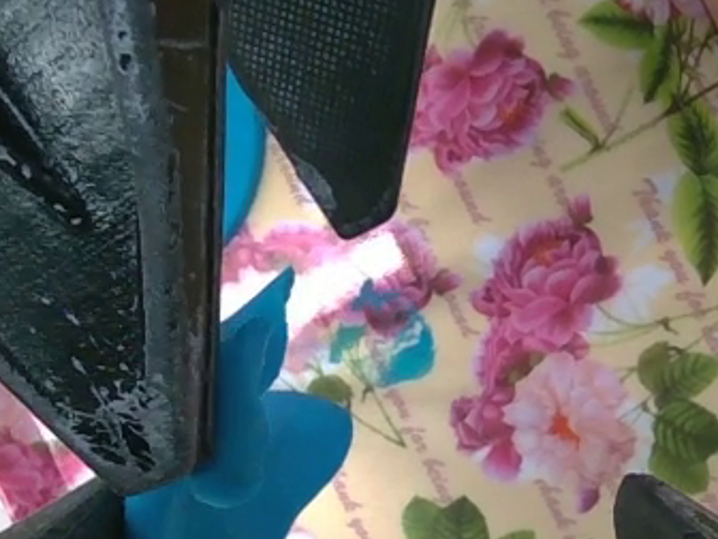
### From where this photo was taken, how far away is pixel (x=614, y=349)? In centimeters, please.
22.0

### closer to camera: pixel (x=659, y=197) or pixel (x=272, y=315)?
pixel (x=272, y=315)

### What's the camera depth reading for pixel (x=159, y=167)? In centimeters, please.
8.3

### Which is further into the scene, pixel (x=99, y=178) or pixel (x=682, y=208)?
pixel (x=682, y=208)

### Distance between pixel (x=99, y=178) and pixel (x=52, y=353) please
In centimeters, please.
2.3

